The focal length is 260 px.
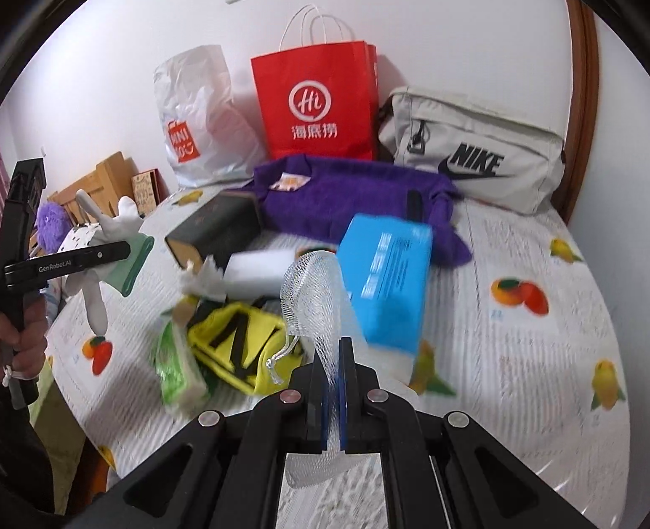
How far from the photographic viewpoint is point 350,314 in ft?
0.430

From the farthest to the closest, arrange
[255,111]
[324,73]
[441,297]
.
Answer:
[255,111] > [324,73] > [441,297]

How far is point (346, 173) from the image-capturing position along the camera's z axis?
0.480m

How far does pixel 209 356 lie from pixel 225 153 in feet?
1.436

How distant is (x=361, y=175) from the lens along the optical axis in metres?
0.470

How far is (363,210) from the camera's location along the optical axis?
0.386 meters

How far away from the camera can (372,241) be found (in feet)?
0.787

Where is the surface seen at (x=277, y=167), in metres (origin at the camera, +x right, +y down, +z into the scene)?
(-0.098, -0.199, 0.498)

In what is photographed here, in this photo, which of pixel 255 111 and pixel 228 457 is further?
pixel 255 111

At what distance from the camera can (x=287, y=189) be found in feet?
1.520

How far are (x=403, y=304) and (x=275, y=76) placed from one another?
484 millimetres

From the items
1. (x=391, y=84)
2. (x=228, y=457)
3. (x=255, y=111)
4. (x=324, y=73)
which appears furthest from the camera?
(x=255, y=111)

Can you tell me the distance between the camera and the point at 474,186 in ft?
1.250

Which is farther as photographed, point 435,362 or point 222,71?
point 222,71

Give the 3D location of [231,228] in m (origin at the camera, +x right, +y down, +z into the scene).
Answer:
(-0.120, -0.047, 0.317)

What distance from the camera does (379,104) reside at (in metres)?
0.467

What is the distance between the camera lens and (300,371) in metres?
0.094

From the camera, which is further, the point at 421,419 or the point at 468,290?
the point at 468,290

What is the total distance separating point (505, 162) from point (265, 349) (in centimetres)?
44.6

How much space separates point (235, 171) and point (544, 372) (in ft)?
2.038

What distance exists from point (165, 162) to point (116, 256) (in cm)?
74.9

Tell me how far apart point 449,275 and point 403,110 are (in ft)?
1.020

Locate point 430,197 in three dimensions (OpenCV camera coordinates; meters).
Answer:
(0.160, -0.104, 0.362)
